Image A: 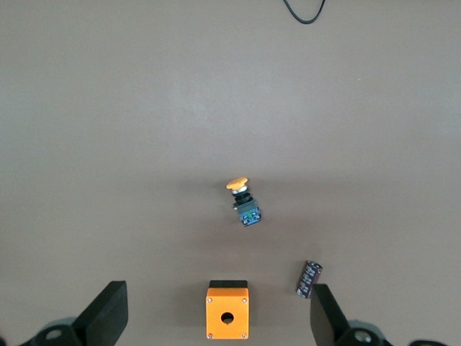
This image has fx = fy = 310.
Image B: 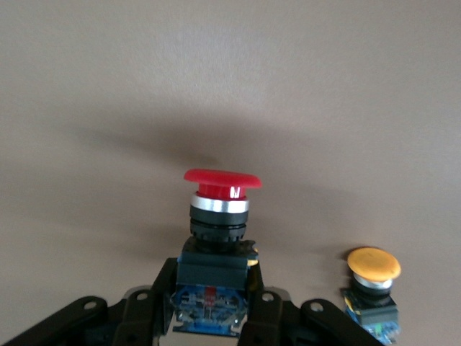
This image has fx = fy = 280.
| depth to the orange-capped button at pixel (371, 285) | 0.223 meters |
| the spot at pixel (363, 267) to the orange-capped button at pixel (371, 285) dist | 0.016 meters |
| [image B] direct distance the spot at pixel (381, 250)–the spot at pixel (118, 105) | 0.248 meters |
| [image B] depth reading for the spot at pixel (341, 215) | 0.235 meters |
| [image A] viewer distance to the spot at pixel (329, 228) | 0.562 meters |
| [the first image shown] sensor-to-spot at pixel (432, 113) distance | 0.533 meters |
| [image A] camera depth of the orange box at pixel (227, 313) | 0.535 meters |
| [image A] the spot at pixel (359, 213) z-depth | 0.557 meters |
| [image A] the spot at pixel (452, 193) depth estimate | 0.547 meters |
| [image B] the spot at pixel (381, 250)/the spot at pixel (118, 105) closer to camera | the spot at pixel (118, 105) |
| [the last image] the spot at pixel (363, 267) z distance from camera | 0.225 meters |
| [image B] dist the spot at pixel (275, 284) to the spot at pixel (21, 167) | 0.229 meters |
